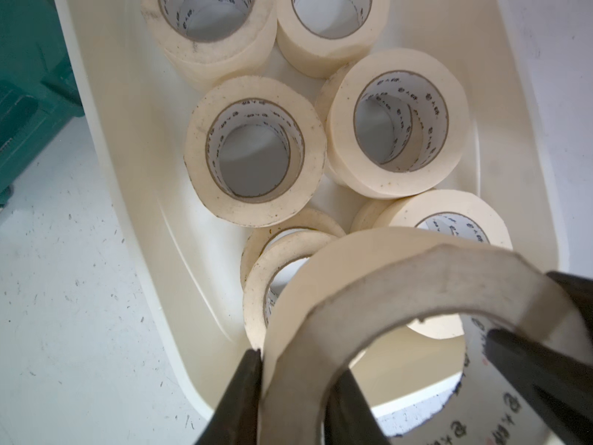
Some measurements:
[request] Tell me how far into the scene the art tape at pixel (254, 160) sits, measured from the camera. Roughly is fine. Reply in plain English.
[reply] Its depth is about 0.27m.
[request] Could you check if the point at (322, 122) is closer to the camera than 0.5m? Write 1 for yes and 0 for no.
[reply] 1
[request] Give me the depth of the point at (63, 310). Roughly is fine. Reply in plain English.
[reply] Approximately 0.27m.
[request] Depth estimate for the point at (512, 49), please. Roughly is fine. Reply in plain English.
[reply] Estimated at 0.21m.
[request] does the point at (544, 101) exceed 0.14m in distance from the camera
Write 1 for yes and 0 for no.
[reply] 1
